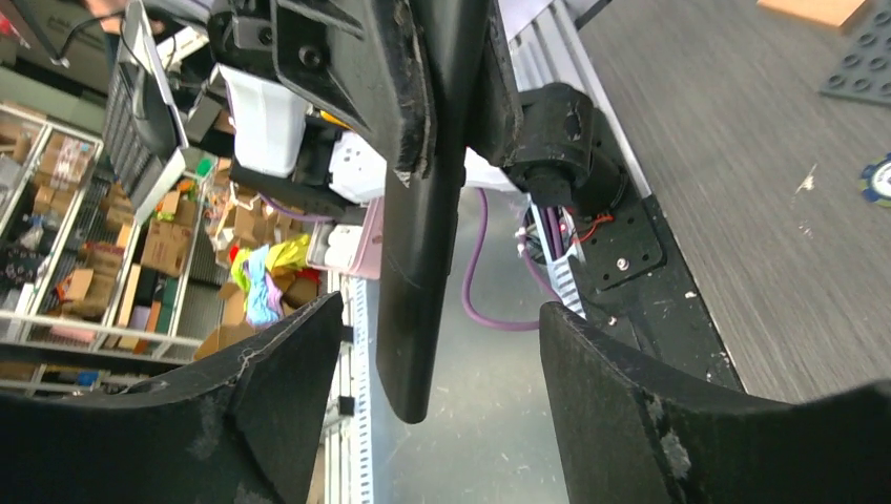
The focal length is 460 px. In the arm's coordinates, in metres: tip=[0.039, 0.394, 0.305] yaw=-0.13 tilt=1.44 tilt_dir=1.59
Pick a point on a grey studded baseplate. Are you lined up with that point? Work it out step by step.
Grey studded baseplate: pixel (858, 83)
Going straight down, the gripper lands at: (438, 304)
Gap right in the picture ≈ 0.137 m
Gap up in the picture ≈ 0.201 m
Picture right, in the arm's axes = (cos(yaw), sin(yaw)) = (cos(-0.13), sin(-0.13)) = (0.992, -0.130)
Picture up, in the arm's axes = (-sin(yaw), cos(yaw)) = (0.130, 0.992)
Move = gap right × picture right + gap up × picture up = 0.137 × (0.992, -0.130) + 0.201 × (0.130, 0.992) = (0.162, 0.182) m
New position = tip + move = (0.039, 0.394) + (0.162, 0.182) = (0.201, 0.576) m
Distance to move = √(0.162² + 0.182²) = 0.244 m
Lined up (within 0.02 m)? 0.244 ≥ 0.02, so no
